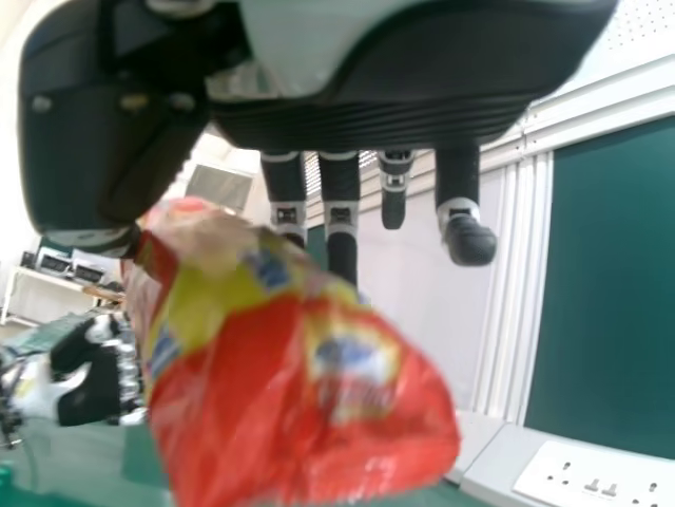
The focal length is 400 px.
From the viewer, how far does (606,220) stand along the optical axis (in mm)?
520

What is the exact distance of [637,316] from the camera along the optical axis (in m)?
0.443

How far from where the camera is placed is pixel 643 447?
14.70 inches

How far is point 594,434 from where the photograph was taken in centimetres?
44.0

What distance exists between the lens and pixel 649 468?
0.333 m

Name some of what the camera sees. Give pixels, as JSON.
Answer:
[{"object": "flat dark-green panel", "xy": [612, 286]}, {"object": "white socket strip", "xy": [575, 479]}]

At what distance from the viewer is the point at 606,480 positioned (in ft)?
1.169

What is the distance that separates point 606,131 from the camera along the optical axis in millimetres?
540
